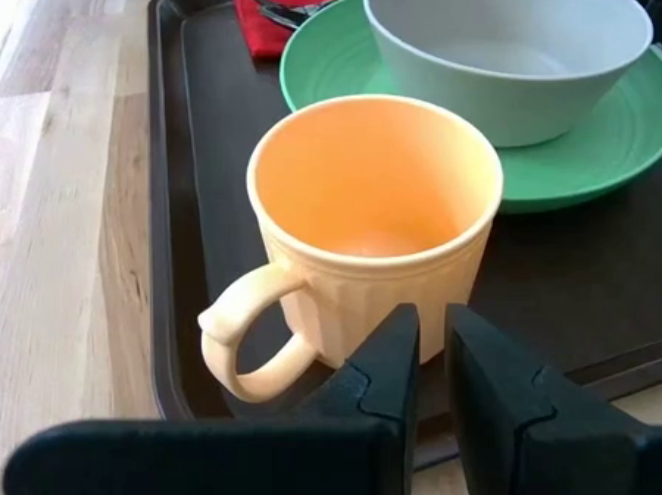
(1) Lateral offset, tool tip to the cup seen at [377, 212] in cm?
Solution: 1.8 centimetres to the left
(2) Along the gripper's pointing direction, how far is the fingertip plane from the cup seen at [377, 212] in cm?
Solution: 12.0 centimetres
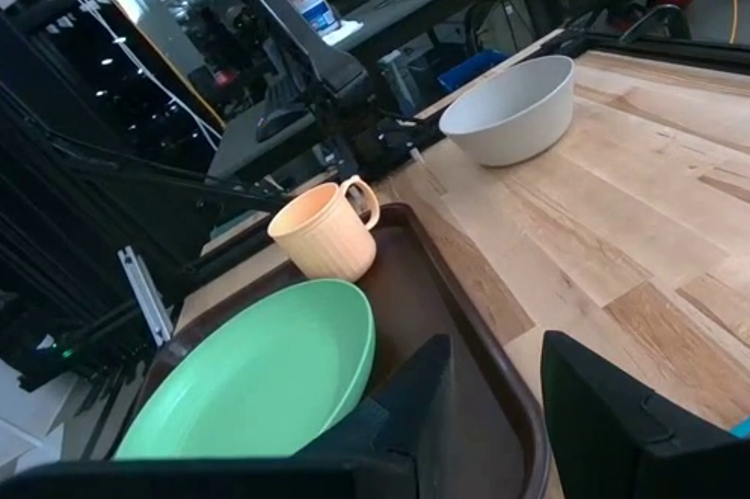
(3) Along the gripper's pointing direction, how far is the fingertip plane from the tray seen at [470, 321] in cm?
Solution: 24.0 centimetres
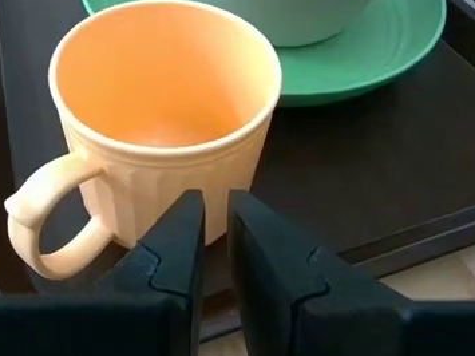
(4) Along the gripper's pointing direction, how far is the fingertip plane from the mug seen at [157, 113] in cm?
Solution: 12.1 centimetres
